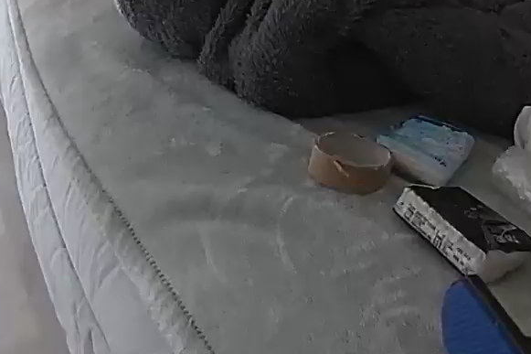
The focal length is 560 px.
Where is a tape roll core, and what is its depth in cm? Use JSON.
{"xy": [350, 163], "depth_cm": 34.0}
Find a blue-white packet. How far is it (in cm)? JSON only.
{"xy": [428, 146], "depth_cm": 36.9}
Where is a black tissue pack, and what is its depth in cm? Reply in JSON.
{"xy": [464, 229], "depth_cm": 27.1}
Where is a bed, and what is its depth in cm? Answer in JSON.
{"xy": [220, 337], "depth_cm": 25.3}
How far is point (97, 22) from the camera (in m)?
0.597
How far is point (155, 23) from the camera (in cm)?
48.0
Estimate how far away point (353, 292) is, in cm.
26.3
